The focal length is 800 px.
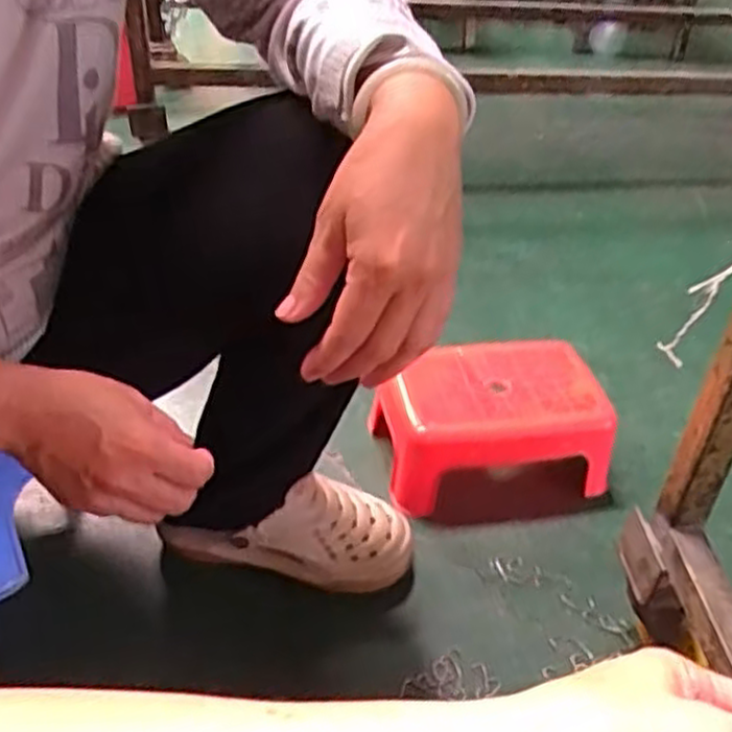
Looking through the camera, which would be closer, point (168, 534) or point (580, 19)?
point (168, 534)

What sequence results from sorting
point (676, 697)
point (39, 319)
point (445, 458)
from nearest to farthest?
point (676, 697) → point (39, 319) → point (445, 458)

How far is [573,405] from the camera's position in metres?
0.846

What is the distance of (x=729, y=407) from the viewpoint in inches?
21.85

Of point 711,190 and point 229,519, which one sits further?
point 711,190

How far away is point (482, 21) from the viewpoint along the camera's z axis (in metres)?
2.239

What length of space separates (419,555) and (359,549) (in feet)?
0.253

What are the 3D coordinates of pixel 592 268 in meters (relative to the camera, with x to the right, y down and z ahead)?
(0.371, -0.159, 1.286)

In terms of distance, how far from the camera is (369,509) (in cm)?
77.8

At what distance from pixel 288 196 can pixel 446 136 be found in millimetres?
176

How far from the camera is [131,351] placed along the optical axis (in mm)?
634

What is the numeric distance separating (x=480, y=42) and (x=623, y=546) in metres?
2.012

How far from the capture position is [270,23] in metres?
0.548

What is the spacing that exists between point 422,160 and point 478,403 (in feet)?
1.628

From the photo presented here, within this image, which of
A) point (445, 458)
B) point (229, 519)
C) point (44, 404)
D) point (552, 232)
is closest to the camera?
point (44, 404)

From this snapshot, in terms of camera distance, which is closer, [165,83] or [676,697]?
[676,697]

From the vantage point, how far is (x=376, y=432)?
2.981 ft

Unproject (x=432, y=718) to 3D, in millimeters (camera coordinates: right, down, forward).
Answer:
(22, 113, 259)

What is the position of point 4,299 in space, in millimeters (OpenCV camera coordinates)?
(-229, -43, 518)

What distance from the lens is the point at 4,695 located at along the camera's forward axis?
0.868 ft

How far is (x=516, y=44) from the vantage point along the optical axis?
2.404 metres

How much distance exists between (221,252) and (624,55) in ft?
7.792

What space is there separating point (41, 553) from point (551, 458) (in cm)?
51.9
